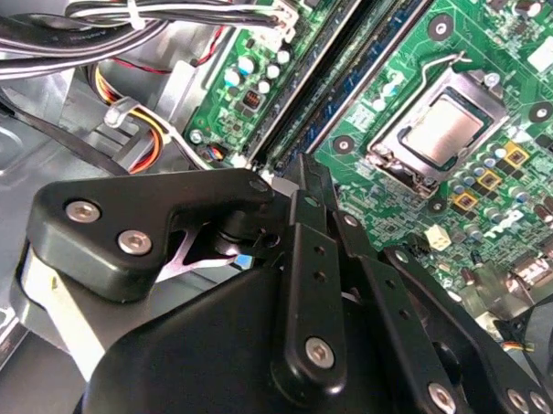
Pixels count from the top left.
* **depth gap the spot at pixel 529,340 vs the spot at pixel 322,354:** 5.2 inches
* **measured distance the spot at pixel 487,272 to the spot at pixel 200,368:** 10.0 inches
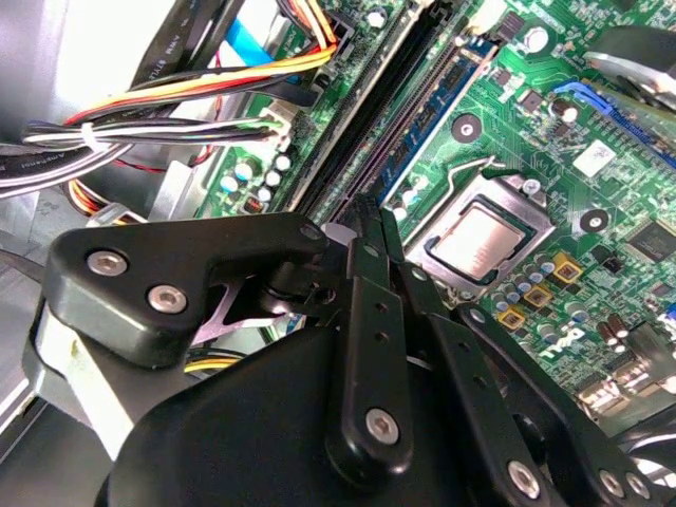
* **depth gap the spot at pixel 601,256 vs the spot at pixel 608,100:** 2.2 inches
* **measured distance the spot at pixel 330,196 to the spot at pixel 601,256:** 5.1 inches
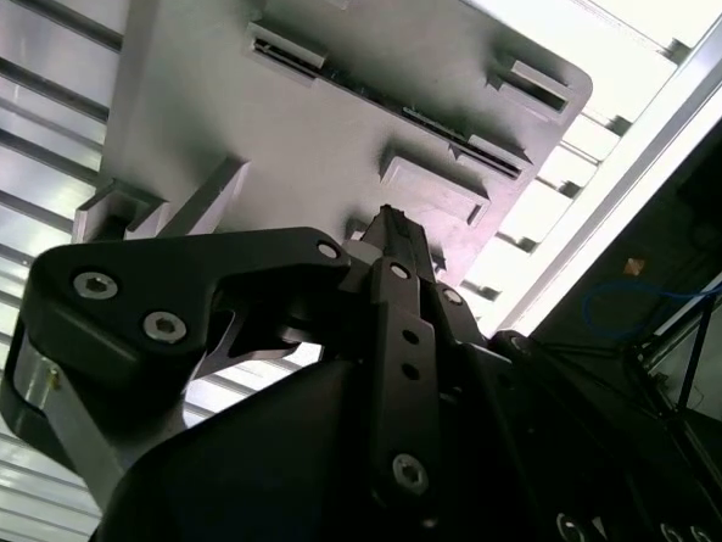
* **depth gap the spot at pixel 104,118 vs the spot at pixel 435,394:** 6.9 inches
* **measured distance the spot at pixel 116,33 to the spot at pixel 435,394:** 9.7 inches
